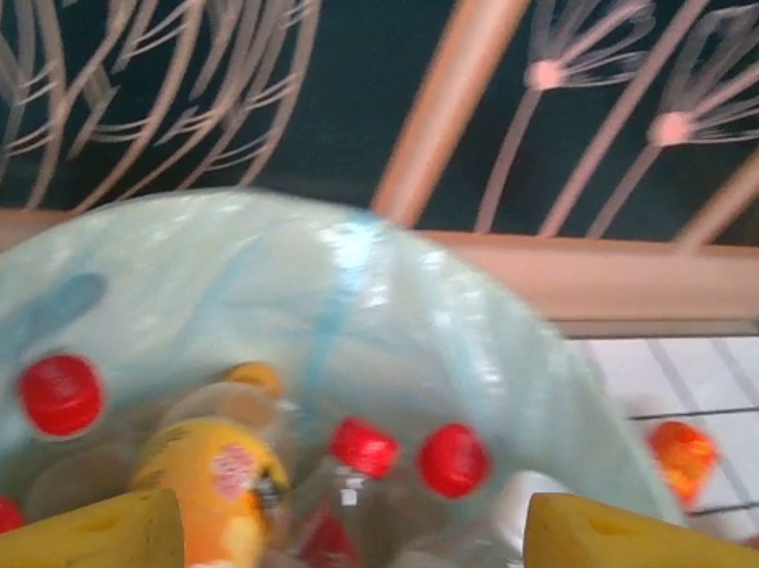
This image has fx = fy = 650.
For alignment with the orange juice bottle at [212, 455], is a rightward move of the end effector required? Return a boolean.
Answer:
False
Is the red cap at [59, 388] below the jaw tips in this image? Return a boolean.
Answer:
False
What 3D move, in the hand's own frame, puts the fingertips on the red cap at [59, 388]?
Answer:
11.0cm left / 7.2cm down / 13.4cm forward
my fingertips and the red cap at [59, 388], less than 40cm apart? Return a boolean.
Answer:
True
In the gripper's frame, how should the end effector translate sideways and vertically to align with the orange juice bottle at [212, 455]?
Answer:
5.3cm left / 10.0cm down
